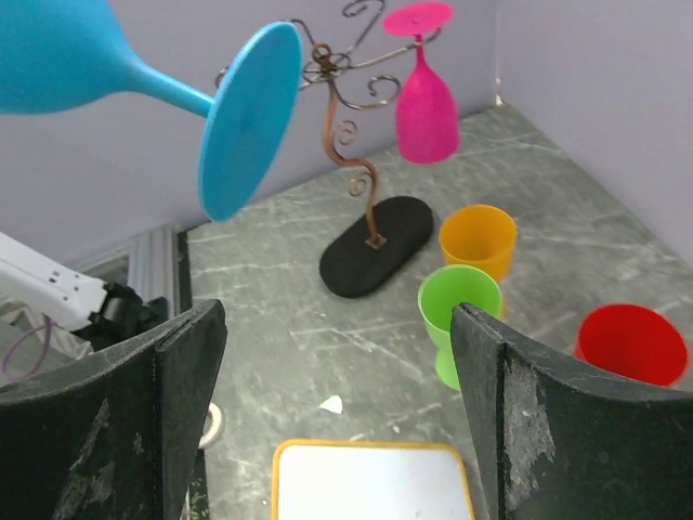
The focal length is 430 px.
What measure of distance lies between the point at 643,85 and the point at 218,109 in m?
0.600

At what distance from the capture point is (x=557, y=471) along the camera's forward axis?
0.077 m

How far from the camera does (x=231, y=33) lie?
0.654 metres

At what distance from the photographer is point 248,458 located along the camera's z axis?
55.3cm

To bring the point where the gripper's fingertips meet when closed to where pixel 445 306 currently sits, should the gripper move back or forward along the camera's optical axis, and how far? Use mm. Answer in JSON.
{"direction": "forward", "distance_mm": 333}

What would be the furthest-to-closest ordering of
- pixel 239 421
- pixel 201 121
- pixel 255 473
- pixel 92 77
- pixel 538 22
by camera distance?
1. pixel 201 121
2. pixel 538 22
3. pixel 239 421
4. pixel 255 473
5. pixel 92 77

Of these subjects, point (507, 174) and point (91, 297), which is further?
point (507, 174)

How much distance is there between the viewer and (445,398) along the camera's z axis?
0.541 meters

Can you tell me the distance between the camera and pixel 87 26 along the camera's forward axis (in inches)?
5.83

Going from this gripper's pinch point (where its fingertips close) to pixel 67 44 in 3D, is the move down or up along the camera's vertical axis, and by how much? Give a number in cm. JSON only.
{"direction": "up", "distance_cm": 9.1}

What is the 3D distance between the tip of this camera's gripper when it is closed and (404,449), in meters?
0.368

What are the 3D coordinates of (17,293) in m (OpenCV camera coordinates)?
(-0.393, 0.042, 0.491)

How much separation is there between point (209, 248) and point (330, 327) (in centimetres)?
31.8

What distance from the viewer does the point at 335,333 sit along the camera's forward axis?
0.636m

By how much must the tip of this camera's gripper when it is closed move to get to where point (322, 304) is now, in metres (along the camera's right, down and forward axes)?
(-0.048, 0.059, 0.522)

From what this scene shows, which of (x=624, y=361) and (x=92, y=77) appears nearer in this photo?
(x=92, y=77)

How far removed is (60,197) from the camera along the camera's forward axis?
0.767 metres

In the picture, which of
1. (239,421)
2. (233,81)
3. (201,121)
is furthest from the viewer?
(201,121)

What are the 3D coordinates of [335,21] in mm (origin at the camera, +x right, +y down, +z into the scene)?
(-32, -383, 688)

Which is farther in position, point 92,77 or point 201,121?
point 201,121

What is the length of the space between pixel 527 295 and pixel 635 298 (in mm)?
134

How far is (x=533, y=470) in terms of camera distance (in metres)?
0.087

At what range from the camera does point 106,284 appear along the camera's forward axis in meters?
0.584

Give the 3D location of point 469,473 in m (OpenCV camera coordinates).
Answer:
(0.131, 0.248, 0.483)

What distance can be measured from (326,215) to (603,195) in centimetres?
46.4

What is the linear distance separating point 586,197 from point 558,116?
156 mm

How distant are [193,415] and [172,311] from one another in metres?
0.675
